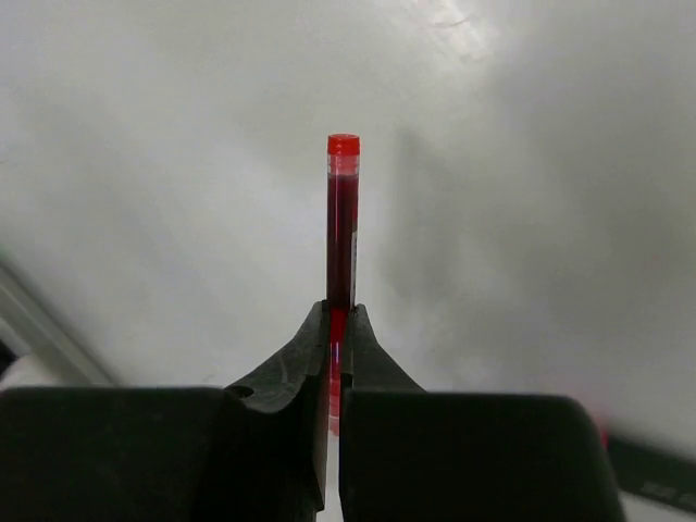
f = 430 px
Input: Depth estimate for point (62, 34), please. Tell me briefly.
Output: 8.4 inches from the camera.
Input: What distance is point (13, 194) from the camera at? Tell me briefly.
Output: Maybe 10.6 inches.
Input: So how far away from us is point (533, 325) in this picture? Answer in a sentence.
Output: I'd say 7.5 inches.
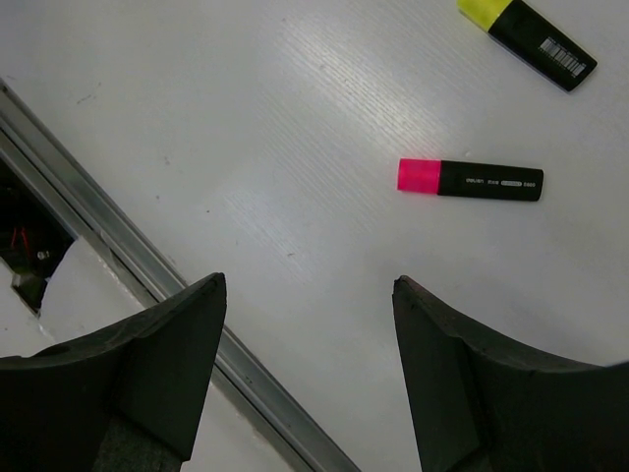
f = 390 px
Input: Depth estimate for point (441, 194), please. Tell me briefly.
Output: 11.9 inches from the camera.
Input: What distance is point (302, 262) from the camera at? Tell me briefly.
Output: Maybe 14.2 inches.
Input: So how far away from us is point (253, 151) in this picture? Answer in a sentence.
Output: I'd say 14.2 inches.
